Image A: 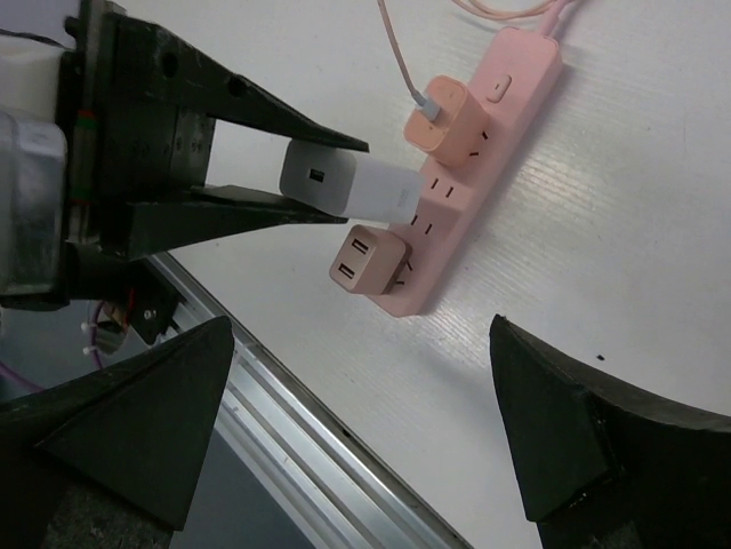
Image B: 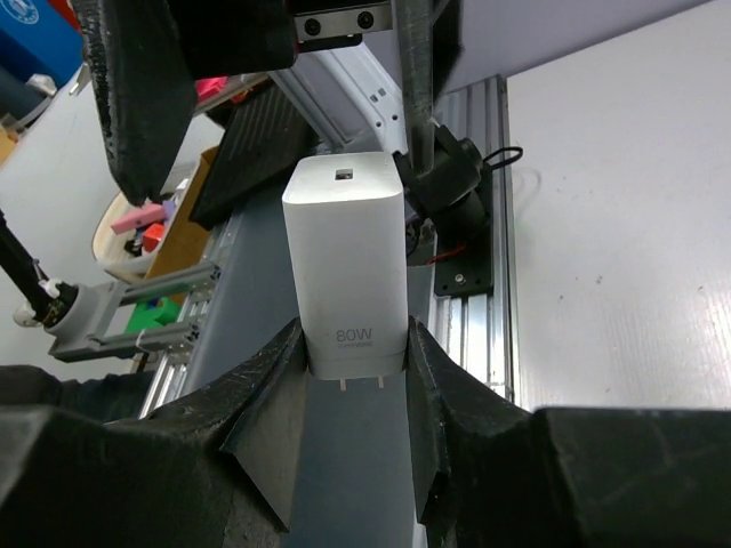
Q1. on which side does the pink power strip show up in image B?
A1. left

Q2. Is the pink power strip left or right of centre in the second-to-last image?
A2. right

